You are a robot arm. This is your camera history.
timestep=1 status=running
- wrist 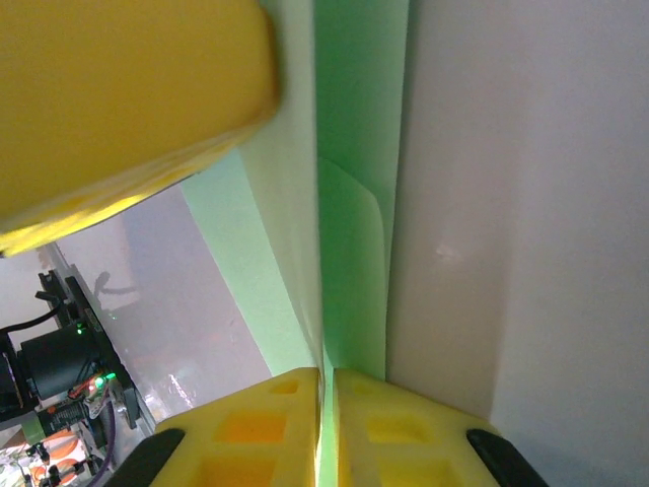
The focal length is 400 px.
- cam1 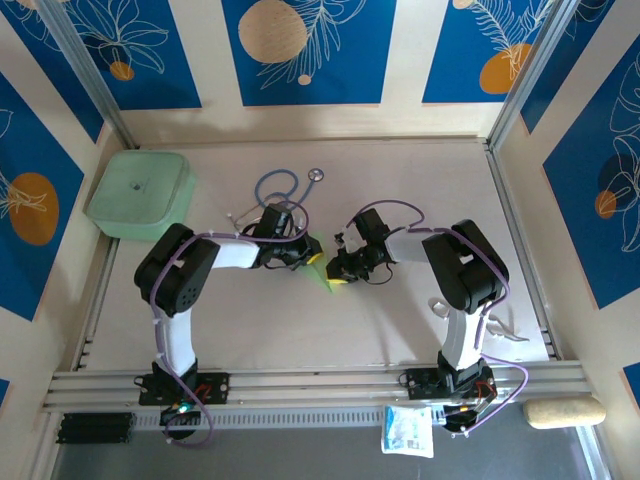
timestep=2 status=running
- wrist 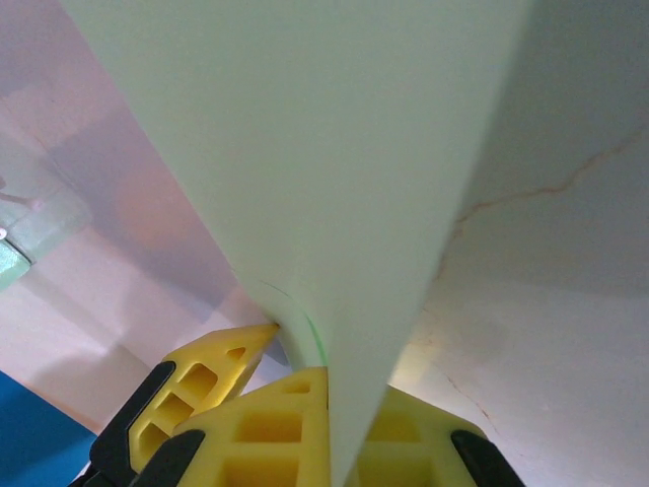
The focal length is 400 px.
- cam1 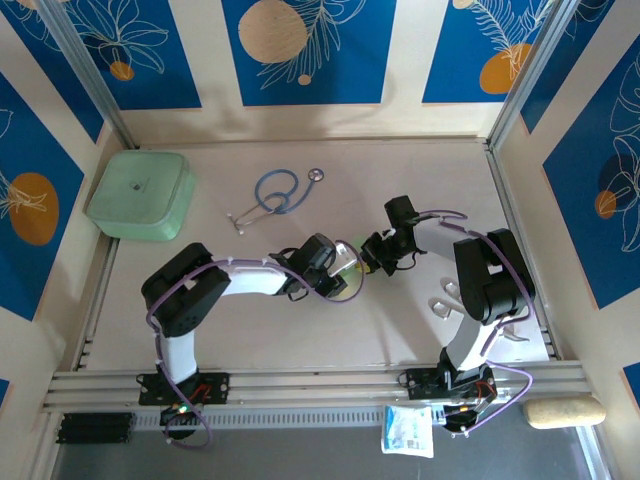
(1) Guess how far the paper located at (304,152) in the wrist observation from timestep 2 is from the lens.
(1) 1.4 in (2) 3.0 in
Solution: (2)
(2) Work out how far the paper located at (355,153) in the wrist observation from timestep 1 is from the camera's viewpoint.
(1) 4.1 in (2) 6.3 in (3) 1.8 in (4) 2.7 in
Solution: (4)
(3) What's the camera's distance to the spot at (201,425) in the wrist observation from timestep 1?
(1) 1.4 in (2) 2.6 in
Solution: (2)
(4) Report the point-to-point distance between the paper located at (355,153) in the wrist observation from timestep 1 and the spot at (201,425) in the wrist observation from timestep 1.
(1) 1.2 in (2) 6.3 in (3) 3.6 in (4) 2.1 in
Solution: (4)
